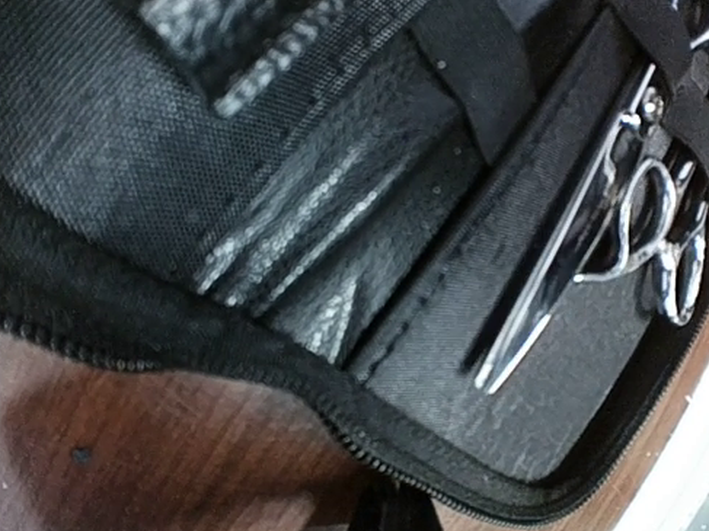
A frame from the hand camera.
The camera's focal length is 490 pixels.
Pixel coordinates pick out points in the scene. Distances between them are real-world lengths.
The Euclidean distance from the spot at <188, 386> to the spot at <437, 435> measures 2 inches.
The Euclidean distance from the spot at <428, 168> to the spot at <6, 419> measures 3 inches.
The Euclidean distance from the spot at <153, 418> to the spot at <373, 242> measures 2 inches.
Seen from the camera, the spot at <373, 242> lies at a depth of 3 inches.
